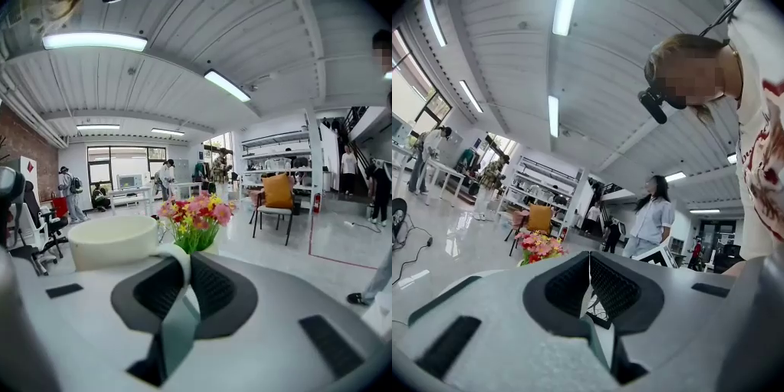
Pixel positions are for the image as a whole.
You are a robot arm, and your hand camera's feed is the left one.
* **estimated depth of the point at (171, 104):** 254.3 centimeters
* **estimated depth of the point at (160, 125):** 367.5 centimeters
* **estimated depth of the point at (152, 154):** 509.5 centimeters
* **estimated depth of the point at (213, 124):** 393.4 centimeters
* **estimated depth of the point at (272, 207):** 146.7 centimeters
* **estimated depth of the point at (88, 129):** 267.0 centimeters
